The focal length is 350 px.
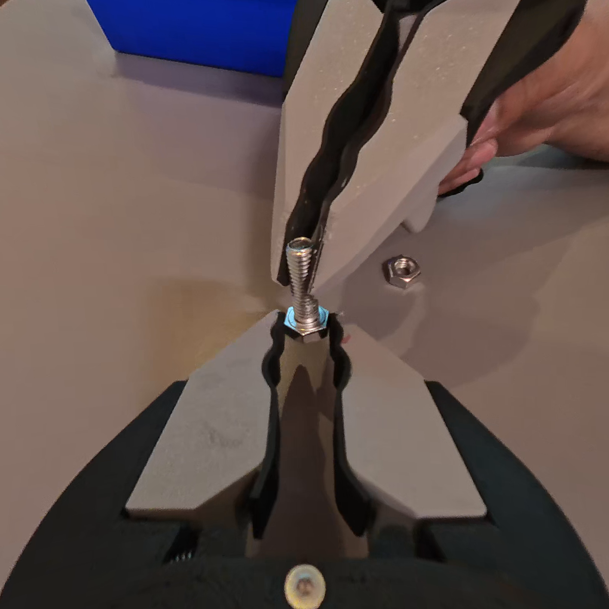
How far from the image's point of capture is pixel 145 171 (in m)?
0.26

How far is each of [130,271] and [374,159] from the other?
0.16 meters

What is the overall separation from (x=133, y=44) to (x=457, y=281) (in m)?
0.34

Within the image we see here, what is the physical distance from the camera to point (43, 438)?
0.520ft

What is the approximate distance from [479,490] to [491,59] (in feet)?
0.36

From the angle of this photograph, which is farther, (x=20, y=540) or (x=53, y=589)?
(x=20, y=540)

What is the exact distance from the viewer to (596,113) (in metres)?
0.20

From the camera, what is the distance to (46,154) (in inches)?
10.54

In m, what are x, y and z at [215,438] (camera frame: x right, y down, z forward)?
(-0.020, 0.031, 0.075)

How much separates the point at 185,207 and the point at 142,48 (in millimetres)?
187

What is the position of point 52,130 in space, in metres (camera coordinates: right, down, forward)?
(-0.189, -0.127, 0.282)

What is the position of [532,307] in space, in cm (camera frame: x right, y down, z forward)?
(12.5, 0.3, 18.9)

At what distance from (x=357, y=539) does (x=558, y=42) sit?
179 mm

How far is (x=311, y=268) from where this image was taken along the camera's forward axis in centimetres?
11.3

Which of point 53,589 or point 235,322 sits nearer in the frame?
point 53,589

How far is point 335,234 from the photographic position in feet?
0.35

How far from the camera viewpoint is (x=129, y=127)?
0.924 ft

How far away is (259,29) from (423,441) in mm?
318

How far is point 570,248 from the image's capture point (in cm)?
21.0

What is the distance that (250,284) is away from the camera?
0.664 feet
